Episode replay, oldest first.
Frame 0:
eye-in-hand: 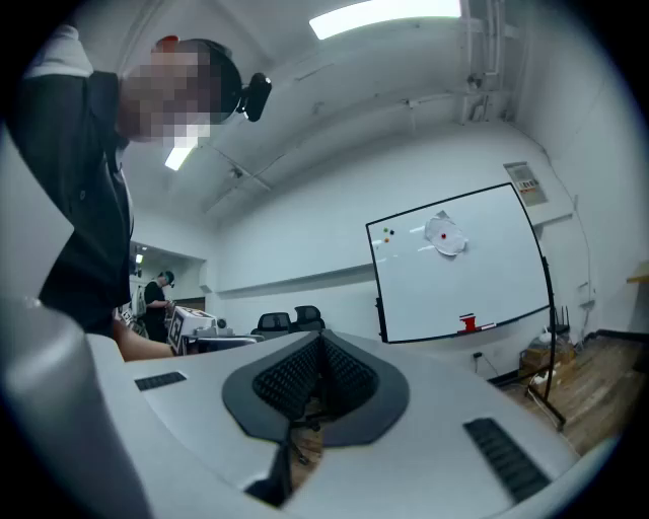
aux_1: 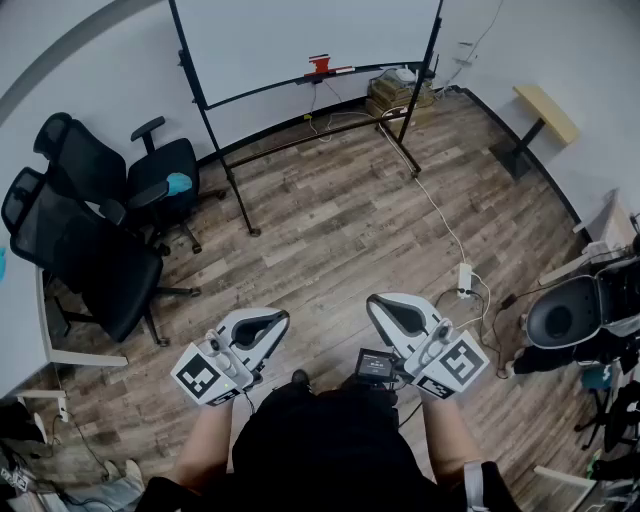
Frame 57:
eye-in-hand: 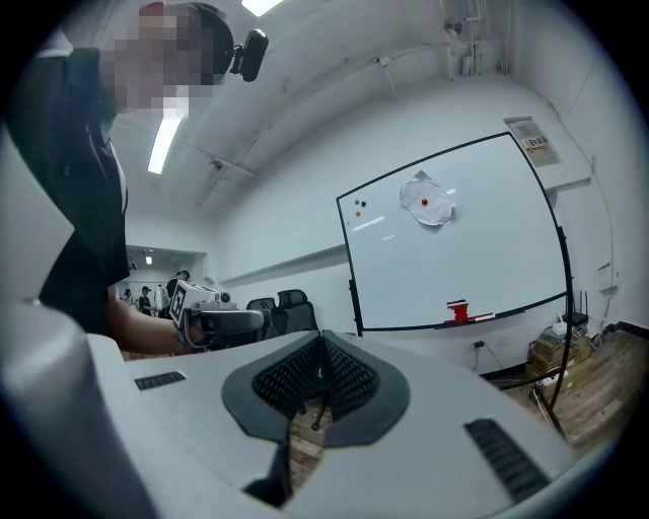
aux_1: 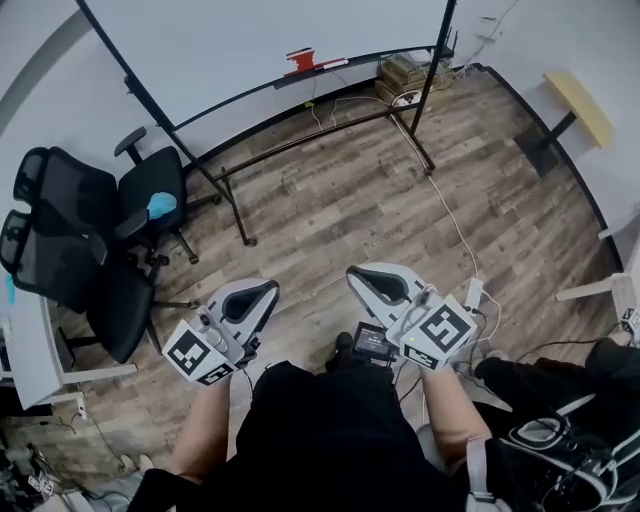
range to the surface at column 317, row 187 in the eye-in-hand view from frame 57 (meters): 1.60
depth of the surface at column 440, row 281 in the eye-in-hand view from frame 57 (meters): 0.65
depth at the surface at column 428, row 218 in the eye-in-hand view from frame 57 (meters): 0.69
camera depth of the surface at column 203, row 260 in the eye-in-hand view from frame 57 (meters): 2.94
